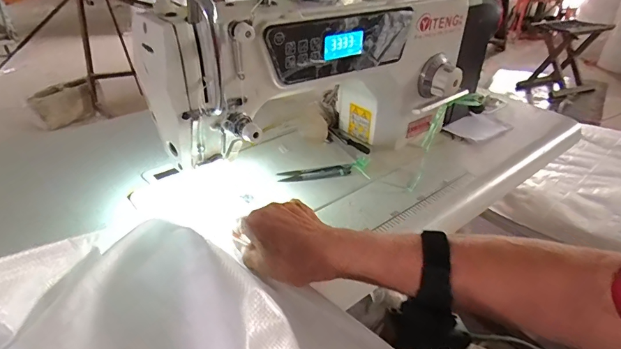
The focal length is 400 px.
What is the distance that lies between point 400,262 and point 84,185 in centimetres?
44.6

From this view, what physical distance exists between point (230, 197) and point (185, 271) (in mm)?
186

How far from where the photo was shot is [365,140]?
60.4 cm

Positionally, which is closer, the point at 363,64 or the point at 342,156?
the point at 363,64

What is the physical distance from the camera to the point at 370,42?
1.533 ft

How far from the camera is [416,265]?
324mm

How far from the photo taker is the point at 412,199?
1.673ft

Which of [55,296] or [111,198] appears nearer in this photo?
[55,296]

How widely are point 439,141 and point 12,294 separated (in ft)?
1.859

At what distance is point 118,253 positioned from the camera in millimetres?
340

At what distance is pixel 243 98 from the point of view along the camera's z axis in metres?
0.403

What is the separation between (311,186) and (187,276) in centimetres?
23.8

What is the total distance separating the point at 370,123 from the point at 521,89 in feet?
4.590

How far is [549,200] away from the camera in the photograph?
0.762 metres

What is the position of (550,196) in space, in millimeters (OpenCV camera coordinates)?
(466, 43, 779)

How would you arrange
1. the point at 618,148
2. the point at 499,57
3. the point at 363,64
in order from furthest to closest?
the point at 499,57
the point at 618,148
the point at 363,64

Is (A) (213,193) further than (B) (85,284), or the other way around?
(A) (213,193)

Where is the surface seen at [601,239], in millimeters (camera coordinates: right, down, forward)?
(490, 110, 677)

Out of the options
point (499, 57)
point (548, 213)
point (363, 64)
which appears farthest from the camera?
point (499, 57)

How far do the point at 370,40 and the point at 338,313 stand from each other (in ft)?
1.002

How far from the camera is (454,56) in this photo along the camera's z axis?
1.920 feet

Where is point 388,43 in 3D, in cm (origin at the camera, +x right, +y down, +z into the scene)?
(9.3, -15.6, 48.0)

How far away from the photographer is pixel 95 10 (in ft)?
6.861
